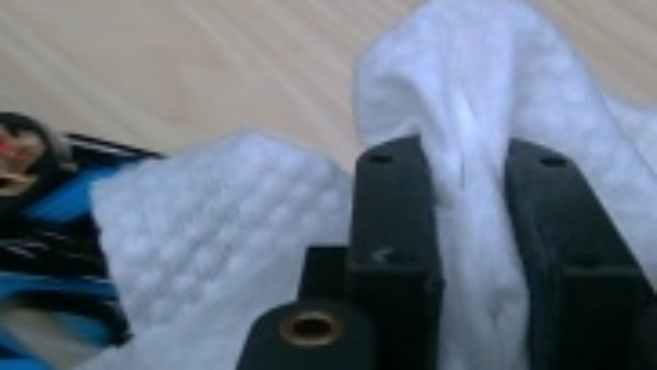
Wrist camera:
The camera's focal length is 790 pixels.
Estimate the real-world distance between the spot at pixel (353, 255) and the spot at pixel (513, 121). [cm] Roughly 4.4 centimeters.
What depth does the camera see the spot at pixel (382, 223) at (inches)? Close to 3.2 inches.
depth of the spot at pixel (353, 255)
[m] Roughly 0.075 meters.
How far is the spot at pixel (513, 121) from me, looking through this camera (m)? It's 0.109 meters away.
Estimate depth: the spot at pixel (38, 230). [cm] It's 12.9 centimeters away.
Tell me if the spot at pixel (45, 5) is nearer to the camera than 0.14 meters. no
